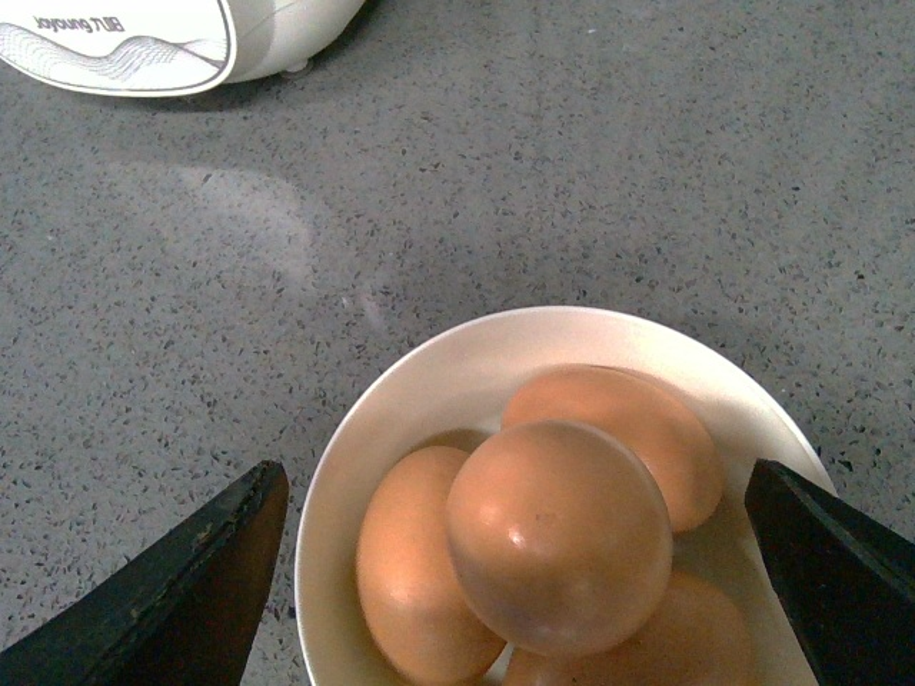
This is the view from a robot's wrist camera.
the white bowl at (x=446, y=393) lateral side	Left
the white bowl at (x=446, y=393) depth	15 cm
